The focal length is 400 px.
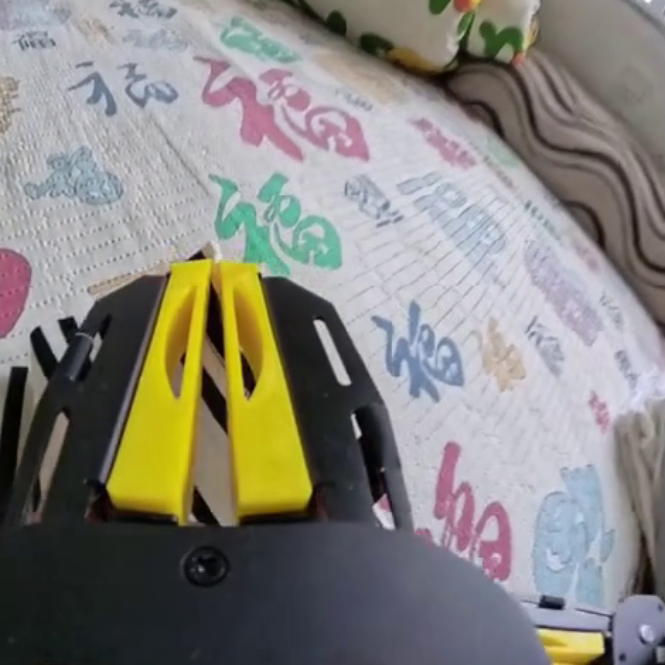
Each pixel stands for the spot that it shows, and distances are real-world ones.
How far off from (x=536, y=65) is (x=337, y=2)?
53.2cm

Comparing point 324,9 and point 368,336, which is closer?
point 368,336

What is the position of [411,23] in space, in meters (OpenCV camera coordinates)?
(0.211, -0.627, 0.682)

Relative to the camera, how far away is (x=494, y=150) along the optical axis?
77.2 centimetres

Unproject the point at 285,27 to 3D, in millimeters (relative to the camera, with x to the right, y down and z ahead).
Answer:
(-59, -594, 631)

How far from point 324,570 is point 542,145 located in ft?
3.353

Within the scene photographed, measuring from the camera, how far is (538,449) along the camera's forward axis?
1.141 ft

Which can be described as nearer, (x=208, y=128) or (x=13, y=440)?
(x=13, y=440)

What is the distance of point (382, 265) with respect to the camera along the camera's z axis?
0.352 metres

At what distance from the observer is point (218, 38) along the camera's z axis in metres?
0.466

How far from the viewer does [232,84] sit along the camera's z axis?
40.2 cm

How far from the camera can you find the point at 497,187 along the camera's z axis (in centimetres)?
63.9

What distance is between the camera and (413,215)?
0.431 m

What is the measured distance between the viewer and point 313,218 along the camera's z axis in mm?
337

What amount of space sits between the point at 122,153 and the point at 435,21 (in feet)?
2.443

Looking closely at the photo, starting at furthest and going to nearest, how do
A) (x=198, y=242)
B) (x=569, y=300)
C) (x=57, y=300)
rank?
(x=569, y=300) → (x=198, y=242) → (x=57, y=300)

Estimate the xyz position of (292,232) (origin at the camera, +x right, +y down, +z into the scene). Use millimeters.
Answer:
(-31, -80, 314)

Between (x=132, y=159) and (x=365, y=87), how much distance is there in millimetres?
501

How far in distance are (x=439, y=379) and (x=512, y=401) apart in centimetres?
9.5

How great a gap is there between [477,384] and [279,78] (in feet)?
1.474

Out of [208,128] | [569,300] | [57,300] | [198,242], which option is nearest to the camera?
[57,300]

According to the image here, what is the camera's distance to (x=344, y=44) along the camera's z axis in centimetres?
74.7

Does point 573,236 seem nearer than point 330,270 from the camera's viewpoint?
No
